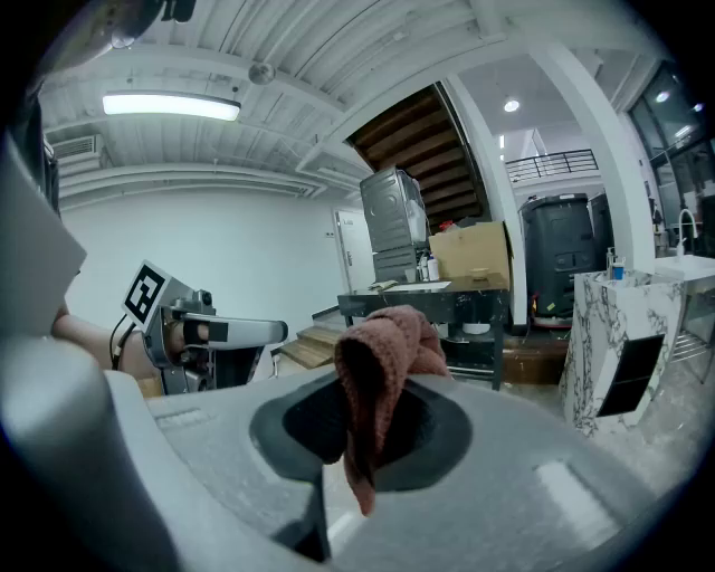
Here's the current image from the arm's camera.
**Tell which is farther away: the surface at (x=314, y=130) or the surface at (x=361, y=212).**
The surface at (x=361, y=212)

**What is the depth value of the surface at (x=285, y=257)? Roughly is fine. Don't use digits.**
Two hundred sixty-one centimetres

**I need the depth offset of the surface at (x=226, y=279) relative to the surface at (x=403, y=219), please. Roughly is fine. Don't use digits.**
Thirty-seven centimetres

